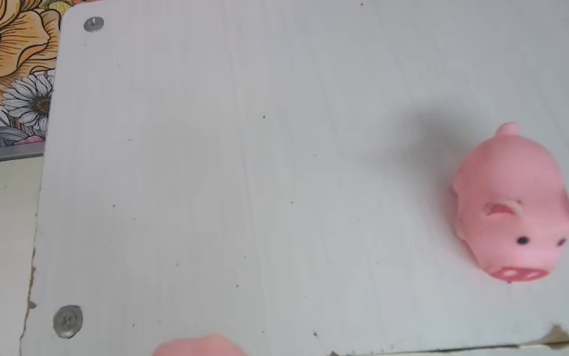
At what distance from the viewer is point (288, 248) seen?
6.07 inches

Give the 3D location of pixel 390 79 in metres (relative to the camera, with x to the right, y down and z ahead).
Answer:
(0.046, -0.042, 0.202)

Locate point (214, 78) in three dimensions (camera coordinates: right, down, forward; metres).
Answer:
(-0.037, -0.047, 0.194)

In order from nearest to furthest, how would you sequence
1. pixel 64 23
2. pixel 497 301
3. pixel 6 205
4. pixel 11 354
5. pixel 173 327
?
pixel 173 327 → pixel 497 301 → pixel 64 23 → pixel 11 354 → pixel 6 205

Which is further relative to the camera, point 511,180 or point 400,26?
point 400,26

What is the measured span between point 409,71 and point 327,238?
0.305ft

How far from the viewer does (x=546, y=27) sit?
0.225 m

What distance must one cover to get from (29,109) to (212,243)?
1.757 ft

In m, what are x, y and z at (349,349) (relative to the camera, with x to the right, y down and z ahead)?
(0.022, 0.057, 0.138)

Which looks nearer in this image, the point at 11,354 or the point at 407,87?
the point at 407,87

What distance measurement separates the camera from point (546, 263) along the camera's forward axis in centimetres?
14.6

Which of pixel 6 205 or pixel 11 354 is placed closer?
pixel 11 354

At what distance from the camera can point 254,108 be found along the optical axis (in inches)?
7.36

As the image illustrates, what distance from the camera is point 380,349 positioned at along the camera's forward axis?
0.459ft

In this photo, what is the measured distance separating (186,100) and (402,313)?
0.128 m

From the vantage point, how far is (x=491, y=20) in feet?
0.741

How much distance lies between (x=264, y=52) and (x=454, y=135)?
9.4cm

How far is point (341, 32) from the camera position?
8.50 inches

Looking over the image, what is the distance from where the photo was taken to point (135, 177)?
0.530 feet

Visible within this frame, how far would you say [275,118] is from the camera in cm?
18.5

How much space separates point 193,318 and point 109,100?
113 millimetres

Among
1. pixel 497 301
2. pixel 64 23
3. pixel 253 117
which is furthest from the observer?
pixel 64 23

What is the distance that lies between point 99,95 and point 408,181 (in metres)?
0.150
